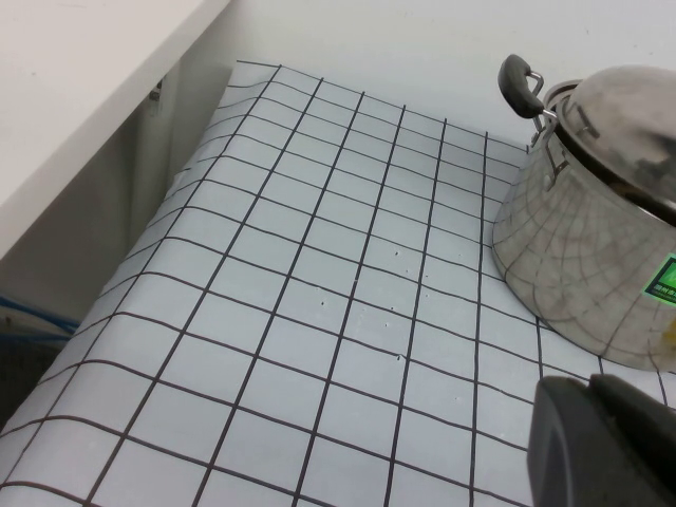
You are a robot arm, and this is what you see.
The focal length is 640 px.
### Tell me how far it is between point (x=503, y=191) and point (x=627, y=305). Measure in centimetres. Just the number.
24.1

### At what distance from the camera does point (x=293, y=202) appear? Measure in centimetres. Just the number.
57.3

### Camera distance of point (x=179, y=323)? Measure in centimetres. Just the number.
43.2

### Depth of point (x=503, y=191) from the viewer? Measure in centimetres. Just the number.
67.8

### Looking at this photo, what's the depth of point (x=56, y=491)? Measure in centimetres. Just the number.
32.9

